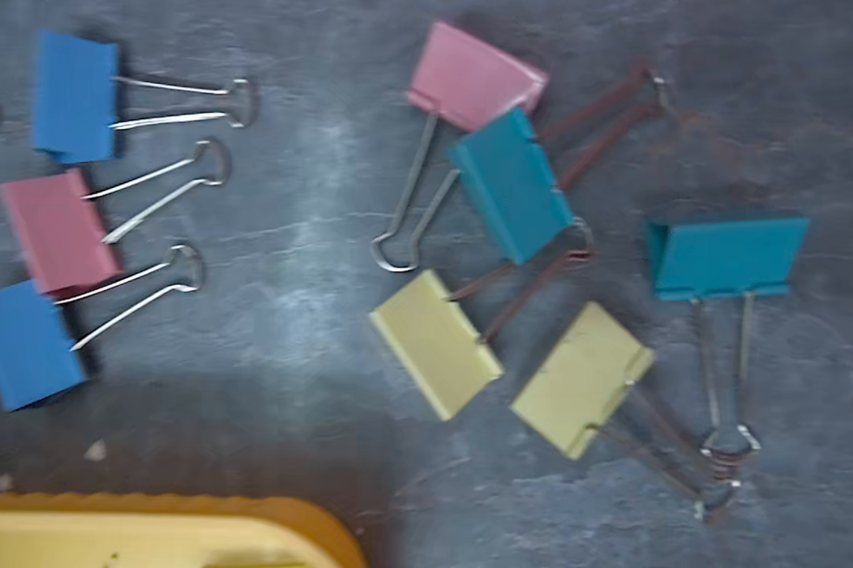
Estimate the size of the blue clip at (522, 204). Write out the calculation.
Actual span ≈ 5.2 cm
Edges: (483, 126), (544, 247)
Span in pixels = √((544 − 483)² + (247 − 126)²) = 136 px
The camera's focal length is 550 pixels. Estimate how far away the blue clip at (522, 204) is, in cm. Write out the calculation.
Distance from the camera = focal length × actual span ÷ span in pixels = 550 × 5.2 ÷ 136 = 21.0 cm
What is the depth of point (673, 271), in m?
0.223
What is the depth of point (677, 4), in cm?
24.0
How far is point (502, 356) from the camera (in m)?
0.241
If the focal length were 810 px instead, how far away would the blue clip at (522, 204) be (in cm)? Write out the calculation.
Distance from the camera = focal length × actual span ÷ span in pixels = 810 × 5.2 ÷ 136 = 31.0 cm
